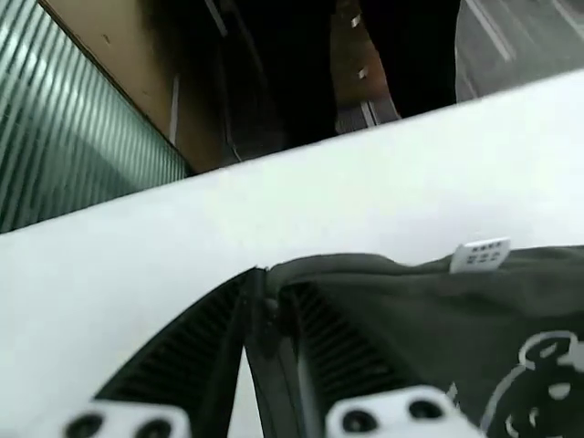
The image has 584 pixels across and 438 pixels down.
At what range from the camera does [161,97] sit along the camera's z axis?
4.313 ft

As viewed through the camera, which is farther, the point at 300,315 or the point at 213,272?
the point at 213,272

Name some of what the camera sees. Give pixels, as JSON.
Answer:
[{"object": "small white label", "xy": [479, 256]}]

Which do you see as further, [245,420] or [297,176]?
[297,176]

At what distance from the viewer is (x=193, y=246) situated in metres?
0.44

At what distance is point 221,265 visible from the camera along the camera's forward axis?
41.9cm

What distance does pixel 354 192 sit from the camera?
41.7 centimetres

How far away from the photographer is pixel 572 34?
50.71 inches

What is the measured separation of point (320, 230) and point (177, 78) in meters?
1.25

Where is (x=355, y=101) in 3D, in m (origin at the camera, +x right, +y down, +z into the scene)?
(0.237, -0.432, 1.528)

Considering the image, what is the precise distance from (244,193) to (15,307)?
288 mm

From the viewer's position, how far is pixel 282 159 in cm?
46.3

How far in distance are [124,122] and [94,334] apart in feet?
2.62

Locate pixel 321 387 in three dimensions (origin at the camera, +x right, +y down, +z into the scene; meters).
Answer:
(0.006, 0.035, 0.085)

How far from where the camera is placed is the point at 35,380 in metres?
0.41

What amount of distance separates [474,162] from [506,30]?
125.1cm

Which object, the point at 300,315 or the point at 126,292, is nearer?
the point at 300,315

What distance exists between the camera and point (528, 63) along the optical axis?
1.29m
